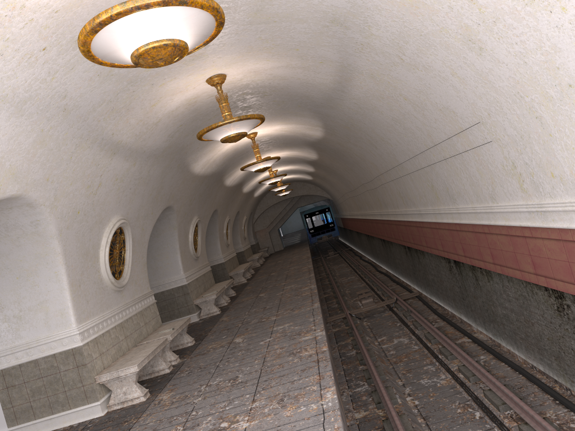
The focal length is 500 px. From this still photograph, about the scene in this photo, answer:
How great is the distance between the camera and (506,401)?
18.6ft

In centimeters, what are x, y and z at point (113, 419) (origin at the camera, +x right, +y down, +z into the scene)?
(-220, 258, 630)

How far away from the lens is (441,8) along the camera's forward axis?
402 centimetres

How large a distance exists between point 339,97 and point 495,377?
4.77 metres

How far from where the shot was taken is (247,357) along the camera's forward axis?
736 cm

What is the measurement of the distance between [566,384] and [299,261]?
15.1m

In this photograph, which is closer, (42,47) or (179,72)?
(42,47)

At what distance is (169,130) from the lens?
821 cm

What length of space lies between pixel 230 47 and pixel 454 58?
2.75m

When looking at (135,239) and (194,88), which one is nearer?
(194,88)

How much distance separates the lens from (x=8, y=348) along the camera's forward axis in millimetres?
6667

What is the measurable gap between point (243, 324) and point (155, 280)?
358cm

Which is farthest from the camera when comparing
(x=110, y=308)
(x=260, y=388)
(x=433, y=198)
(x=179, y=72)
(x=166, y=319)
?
(x=166, y=319)

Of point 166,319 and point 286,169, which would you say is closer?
point 166,319

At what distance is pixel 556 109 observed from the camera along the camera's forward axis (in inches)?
153

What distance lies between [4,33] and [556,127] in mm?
4366

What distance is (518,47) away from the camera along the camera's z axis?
3.76 m

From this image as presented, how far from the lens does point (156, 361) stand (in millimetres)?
7996

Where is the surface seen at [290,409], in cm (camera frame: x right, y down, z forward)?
(2, 189, 486)

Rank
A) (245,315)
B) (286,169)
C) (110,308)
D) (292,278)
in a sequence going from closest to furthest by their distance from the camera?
(110,308)
(245,315)
(292,278)
(286,169)

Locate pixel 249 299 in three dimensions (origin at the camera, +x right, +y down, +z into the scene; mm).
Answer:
(-1051, 2310, 13609)

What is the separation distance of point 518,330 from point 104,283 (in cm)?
613

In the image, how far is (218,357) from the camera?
7929 millimetres
